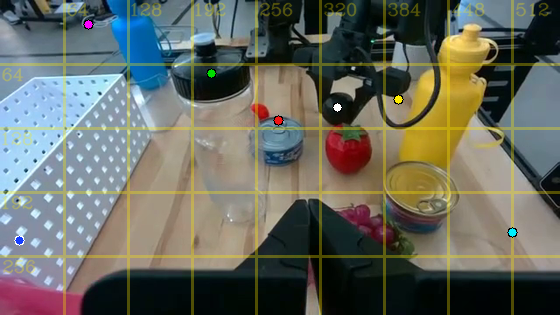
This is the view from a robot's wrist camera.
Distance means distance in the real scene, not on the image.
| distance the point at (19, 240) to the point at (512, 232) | 20.5 inches |
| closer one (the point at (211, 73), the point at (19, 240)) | the point at (211, 73) |
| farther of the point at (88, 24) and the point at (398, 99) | the point at (88, 24) |
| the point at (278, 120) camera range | 18.4 inches |
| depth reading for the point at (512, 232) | 13.1 inches |
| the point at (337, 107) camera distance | 18.5 inches |
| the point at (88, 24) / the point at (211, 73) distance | 175.2 inches |
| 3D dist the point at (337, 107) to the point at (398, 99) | 6.4 inches |
